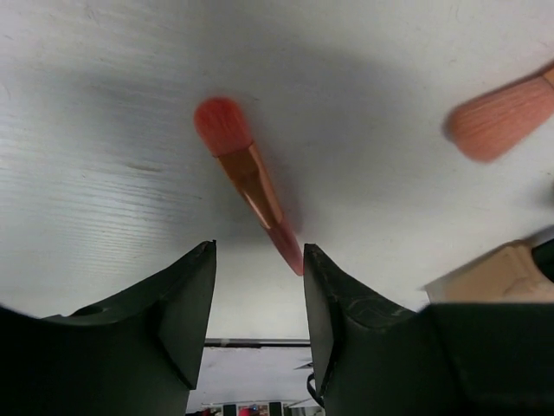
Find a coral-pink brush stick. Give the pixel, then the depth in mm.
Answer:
[247, 178], 119 mm

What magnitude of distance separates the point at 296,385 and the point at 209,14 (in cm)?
59.1

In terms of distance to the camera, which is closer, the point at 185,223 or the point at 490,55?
the point at 490,55

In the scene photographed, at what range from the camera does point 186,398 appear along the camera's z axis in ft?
0.349

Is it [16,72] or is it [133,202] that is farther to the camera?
[133,202]

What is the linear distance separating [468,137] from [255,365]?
1.154 ft

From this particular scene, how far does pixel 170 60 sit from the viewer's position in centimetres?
8.7

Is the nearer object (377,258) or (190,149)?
(190,149)

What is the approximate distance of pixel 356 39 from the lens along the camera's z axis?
0.283ft

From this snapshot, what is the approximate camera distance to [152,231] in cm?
15.0

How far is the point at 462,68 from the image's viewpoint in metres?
0.096

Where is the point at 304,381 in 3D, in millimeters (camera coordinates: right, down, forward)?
(54, 272, 540)

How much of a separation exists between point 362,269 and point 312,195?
0.087 meters

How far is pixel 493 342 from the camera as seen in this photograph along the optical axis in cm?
3.1

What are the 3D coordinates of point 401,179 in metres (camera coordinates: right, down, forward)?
(0.052, -0.013, 0.136)

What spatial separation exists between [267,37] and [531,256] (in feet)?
0.613

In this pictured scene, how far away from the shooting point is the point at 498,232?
18.1 cm

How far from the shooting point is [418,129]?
0.114 meters
